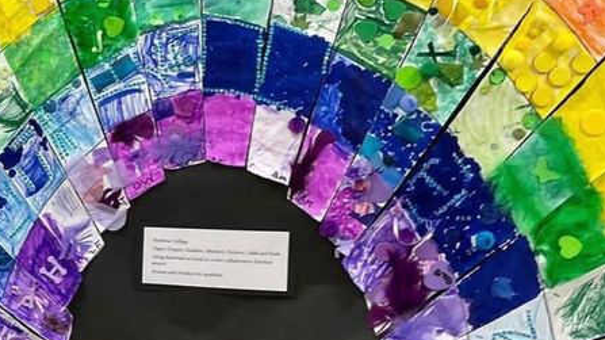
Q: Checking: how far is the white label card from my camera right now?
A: ~1.85 m
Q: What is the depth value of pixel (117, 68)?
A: ~1.86 m
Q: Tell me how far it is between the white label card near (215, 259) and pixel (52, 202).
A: ~0.24 m
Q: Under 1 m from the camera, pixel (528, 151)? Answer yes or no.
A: No
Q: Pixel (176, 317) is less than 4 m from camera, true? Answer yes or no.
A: Yes
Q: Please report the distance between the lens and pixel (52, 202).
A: ~1.88 m
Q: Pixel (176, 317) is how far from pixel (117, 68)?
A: ~0.36 m
